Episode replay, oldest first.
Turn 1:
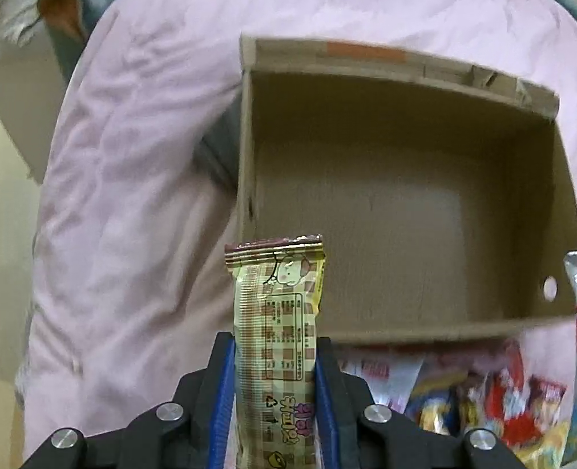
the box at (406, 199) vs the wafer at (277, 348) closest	the wafer
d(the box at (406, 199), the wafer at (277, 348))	0.25m
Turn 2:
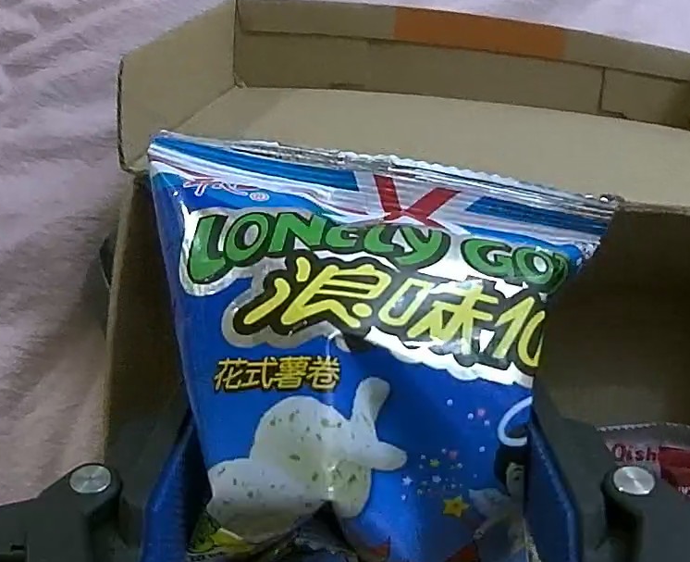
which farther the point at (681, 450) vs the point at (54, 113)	the point at (54, 113)
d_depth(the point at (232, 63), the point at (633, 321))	0.04m
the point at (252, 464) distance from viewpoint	0.08m
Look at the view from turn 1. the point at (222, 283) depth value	0.29m
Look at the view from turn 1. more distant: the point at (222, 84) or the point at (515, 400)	the point at (222, 84)
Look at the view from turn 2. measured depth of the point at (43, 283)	0.25m
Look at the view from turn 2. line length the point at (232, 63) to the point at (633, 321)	0.24m
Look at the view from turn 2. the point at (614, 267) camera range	0.20m
